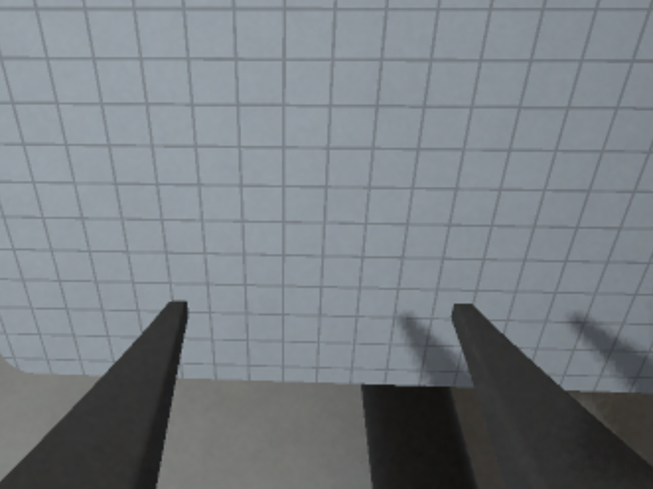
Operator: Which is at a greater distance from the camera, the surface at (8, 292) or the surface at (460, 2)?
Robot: the surface at (8, 292)
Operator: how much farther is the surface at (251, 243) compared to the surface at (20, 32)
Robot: 6.0 cm
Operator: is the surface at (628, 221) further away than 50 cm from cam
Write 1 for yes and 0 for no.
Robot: 0
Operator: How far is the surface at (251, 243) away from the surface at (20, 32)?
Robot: 12.8 cm
